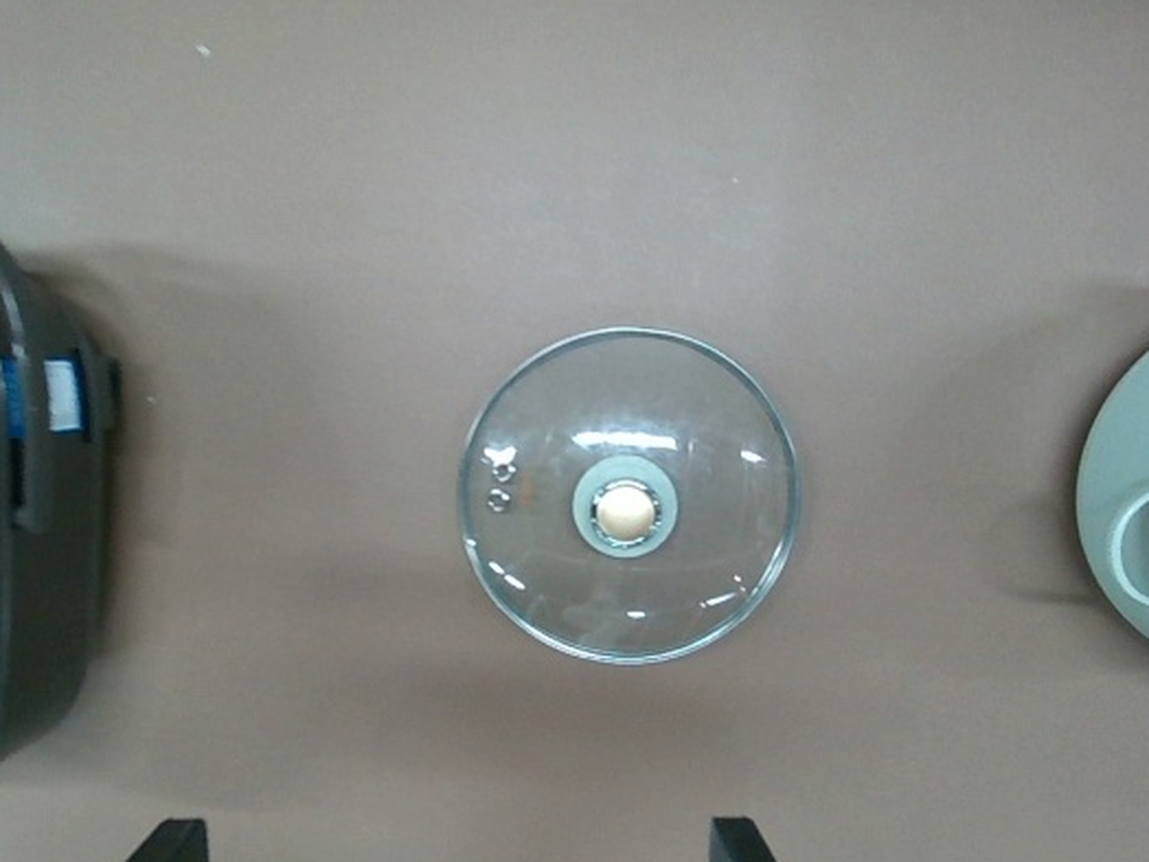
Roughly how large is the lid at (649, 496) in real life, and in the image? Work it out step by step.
Real span ≈ 23.6 cm
Opposite edges: (461, 496), (797, 496)
Span in pixels = 797 − 461 = 336 px
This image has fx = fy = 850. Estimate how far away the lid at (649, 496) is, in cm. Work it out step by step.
Depth = focal length × real span / span in pixels = 850 × 23.6 / 336 = 59.7 cm
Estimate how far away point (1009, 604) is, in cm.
59.0
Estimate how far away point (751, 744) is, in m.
0.62
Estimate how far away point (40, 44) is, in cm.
59.3
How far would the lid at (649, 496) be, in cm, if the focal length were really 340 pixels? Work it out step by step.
Depth = focal length × real span / span in pixels = 340 × 23.6 / 336 = 23.9 cm
